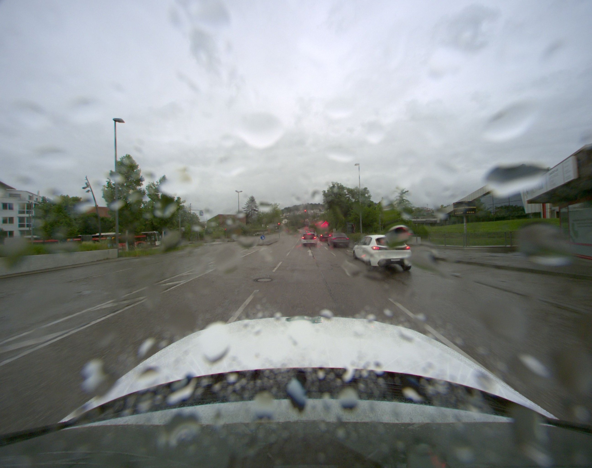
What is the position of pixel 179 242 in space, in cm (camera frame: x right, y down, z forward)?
(-2096, 168, 3852)

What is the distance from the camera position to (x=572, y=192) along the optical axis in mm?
10155

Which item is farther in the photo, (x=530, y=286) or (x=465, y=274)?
(x=465, y=274)

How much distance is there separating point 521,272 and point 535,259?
3.51 metres

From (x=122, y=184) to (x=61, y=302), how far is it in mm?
14871

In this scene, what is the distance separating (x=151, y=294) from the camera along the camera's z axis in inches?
223

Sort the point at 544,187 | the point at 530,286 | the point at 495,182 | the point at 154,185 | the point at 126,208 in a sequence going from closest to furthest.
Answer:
the point at 530,286
the point at 544,187
the point at 126,208
the point at 154,185
the point at 495,182

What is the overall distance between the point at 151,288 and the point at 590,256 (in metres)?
17.1

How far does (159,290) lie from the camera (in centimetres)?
622

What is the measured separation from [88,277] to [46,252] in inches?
179

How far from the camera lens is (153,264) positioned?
12053 mm

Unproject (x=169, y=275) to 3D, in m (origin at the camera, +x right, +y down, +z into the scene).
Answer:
(-4.95, 1.61, 8.41)

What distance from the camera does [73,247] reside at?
13208 millimetres

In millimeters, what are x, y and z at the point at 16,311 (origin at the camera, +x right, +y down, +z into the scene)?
(-5980, 1639, 4664)

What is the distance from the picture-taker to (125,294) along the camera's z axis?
5730 millimetres

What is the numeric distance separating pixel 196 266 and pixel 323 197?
31.9 meters

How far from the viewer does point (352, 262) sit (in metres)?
11.0

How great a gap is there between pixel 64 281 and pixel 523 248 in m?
25.0

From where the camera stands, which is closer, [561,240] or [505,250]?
[561,240]

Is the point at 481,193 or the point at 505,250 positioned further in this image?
the point at 481,193

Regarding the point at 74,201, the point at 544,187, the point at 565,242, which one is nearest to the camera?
the point at 544,187

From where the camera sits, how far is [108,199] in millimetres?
16652

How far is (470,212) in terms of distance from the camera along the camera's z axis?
16489mm
